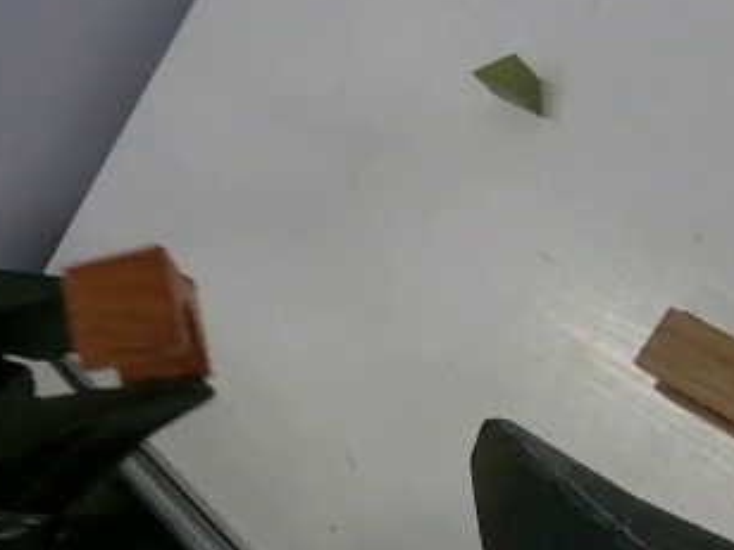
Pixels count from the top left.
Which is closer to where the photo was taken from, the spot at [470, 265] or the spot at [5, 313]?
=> spot at [5, 313]
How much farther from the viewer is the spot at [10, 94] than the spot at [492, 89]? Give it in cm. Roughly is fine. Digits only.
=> 21
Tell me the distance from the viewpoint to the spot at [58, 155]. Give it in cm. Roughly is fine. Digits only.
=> 83
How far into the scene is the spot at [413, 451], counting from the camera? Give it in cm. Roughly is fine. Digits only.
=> 53
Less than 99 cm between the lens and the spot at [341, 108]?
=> Yep.
